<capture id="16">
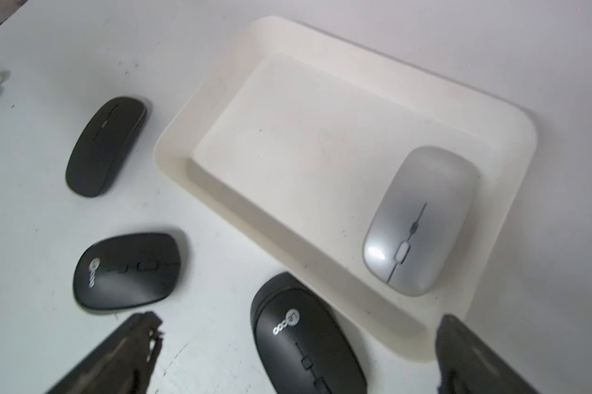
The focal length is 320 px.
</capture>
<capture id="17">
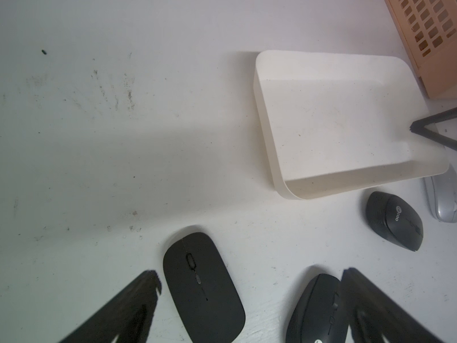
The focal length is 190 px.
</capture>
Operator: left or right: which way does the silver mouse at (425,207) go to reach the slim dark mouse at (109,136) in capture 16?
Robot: left
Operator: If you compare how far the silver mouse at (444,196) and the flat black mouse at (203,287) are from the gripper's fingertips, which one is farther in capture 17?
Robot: silver mouse
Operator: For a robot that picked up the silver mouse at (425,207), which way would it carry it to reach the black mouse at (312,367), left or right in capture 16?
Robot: left
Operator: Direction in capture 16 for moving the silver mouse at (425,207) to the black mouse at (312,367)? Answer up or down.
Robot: down
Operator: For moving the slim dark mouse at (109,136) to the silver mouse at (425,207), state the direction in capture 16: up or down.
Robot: down
